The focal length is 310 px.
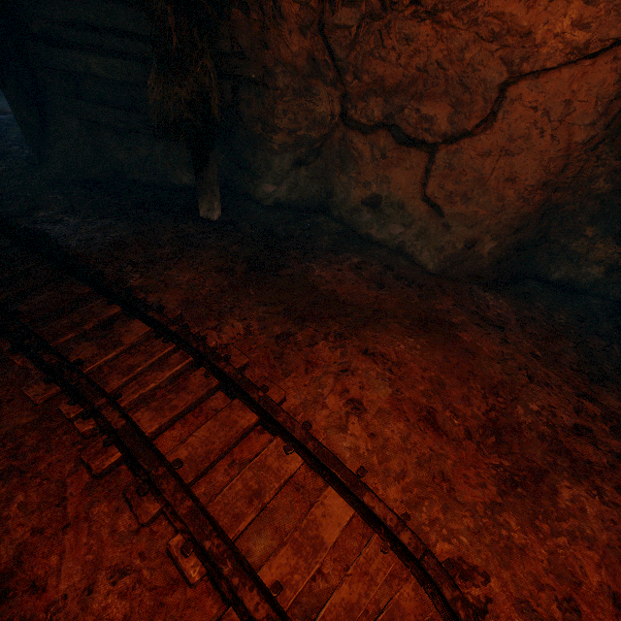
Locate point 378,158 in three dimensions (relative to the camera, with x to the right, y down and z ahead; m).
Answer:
(0.85, -1.89, 3.87)

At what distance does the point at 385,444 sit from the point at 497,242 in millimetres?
2769

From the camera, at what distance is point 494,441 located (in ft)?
7.64

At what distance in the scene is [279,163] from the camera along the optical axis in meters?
4.38

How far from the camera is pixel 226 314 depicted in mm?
3047

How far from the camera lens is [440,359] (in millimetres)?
2672

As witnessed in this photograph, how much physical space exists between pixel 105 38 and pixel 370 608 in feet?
18.6

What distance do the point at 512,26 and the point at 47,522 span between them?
16.2 feet

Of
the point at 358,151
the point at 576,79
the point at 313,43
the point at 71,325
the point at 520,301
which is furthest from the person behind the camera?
the point at 358,151

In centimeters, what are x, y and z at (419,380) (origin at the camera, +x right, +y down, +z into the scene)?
(87, 56, 249)

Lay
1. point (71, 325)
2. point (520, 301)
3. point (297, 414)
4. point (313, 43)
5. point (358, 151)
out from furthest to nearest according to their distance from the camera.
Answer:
point (358, 151) > point (520, 301) > point (313, 43) > point (71, 325) > point (297, 414)

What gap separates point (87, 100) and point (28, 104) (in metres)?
0.71

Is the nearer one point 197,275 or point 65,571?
point 65,571

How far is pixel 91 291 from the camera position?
2.87 metres

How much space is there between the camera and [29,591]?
4.78 feet

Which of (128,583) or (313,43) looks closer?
(128,583)

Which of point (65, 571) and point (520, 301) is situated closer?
point (65, 571)

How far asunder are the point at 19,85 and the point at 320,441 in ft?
18.5

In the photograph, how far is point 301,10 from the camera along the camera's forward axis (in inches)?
119

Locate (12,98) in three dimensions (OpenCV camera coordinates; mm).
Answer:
(-3851, -2737, 4008)

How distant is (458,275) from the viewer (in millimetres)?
3787

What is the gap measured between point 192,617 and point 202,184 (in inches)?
161

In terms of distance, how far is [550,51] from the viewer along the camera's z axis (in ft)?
8.91
